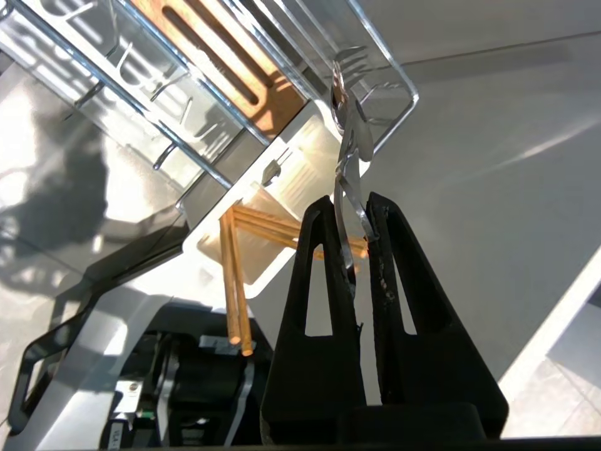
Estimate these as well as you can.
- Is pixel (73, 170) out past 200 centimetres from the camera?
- No
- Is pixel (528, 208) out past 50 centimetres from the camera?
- No
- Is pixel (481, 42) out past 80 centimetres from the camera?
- No
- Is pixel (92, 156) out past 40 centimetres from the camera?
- Yes
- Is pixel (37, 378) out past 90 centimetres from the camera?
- No
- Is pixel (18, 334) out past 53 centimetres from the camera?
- Yes
